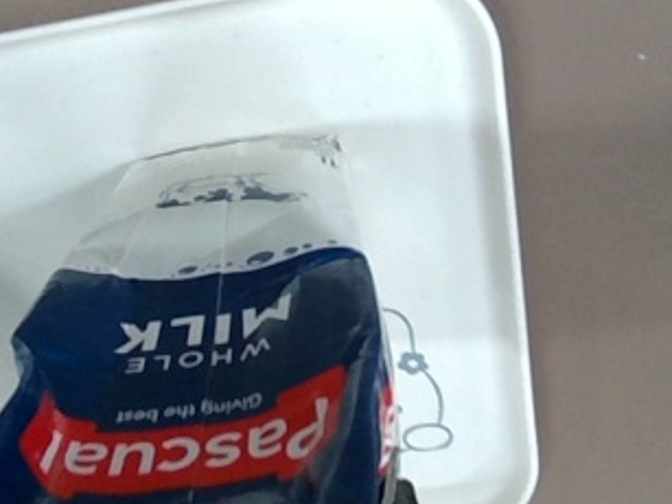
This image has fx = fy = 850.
Prompt: Find which of the point at column 607, row 180 and the point at column 265, row 211 lies farther from the camera. Use a full sentence.
Response: Depth comparison of the point at column 607, row 180 and the point at column 265, row 211: the farther is the point at column 607, row 180.

Prompt: Do you have the tray in sight? (yes/no)
Response: yes

Prompt: Distance, the point at column 386, row 1 to the point at column 657, row 391? Use a full sentence.
Response: The 3D distance between the point at column 386, row 1 and the point at column 657, row 391 comes to 18 cm.

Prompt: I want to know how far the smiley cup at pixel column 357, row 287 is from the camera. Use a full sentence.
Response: I don't see the smiley cup anywhere in the frame.

